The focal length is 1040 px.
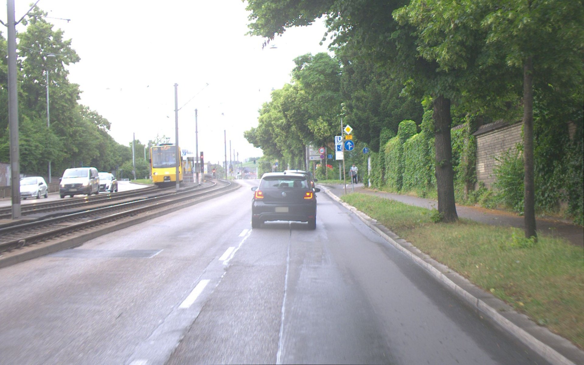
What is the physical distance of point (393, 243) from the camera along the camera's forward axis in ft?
67.1

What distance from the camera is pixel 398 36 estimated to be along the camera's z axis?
21.5 meters

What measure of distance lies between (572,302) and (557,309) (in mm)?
307

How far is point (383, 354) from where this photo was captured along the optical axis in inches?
330

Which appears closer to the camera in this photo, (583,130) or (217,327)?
(217,327)

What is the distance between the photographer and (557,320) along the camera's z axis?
929 centimetres

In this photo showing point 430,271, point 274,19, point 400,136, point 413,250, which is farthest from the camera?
point 400,136

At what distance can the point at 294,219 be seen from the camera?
25414mm

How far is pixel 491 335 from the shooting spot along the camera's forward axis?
948 centimetres

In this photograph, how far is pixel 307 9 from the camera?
2320 centimetres

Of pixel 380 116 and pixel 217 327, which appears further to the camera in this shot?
pixel 380 116

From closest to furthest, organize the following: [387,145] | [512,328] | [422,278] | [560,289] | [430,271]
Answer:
[512,328], [560,289], [422,278], [430,271], [387,145]

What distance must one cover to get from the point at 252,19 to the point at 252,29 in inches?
17.1

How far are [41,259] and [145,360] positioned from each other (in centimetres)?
853

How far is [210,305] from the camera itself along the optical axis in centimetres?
1125

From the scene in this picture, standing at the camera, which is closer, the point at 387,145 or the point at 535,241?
the point at 535,241

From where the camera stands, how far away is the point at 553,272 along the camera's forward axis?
40.3ft

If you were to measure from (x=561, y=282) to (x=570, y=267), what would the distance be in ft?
2.91

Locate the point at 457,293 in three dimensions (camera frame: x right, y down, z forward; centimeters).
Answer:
(201, 137, 1256)

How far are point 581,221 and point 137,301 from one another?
1334 cm

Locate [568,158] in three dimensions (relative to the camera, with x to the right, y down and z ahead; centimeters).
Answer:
(663, -47, 2479)

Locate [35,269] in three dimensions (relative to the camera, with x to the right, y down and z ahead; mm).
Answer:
(-3639, 1283, 14917)

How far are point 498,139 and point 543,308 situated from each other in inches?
935
